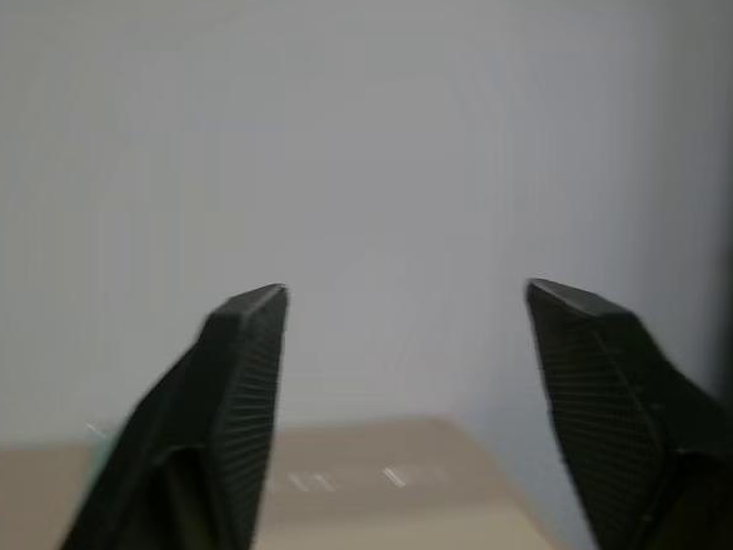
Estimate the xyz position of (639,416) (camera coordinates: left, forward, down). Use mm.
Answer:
(-35, 63, 18)

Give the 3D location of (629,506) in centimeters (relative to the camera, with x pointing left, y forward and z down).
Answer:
(-3.5, 6.6, 3.1)

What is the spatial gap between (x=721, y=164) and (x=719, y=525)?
1034 millimetres

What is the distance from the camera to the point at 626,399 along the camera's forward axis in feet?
0.214

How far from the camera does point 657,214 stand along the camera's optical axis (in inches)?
34.03

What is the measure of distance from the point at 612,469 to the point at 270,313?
0.057 meters

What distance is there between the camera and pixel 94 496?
0.059 meters

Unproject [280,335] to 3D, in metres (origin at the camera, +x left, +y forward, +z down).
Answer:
(0.016, 0.093, 0.011)

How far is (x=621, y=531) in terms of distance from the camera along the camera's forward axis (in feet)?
0.225

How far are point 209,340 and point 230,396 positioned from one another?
0.034 feet

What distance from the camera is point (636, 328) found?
0.074 metres

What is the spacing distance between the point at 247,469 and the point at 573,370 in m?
0.053

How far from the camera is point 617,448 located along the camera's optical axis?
6.7cm

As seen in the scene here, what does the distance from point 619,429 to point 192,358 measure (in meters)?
0.061

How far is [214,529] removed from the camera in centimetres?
6.7

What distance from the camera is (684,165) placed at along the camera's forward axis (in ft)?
2.839

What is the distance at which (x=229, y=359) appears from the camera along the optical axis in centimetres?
6.7
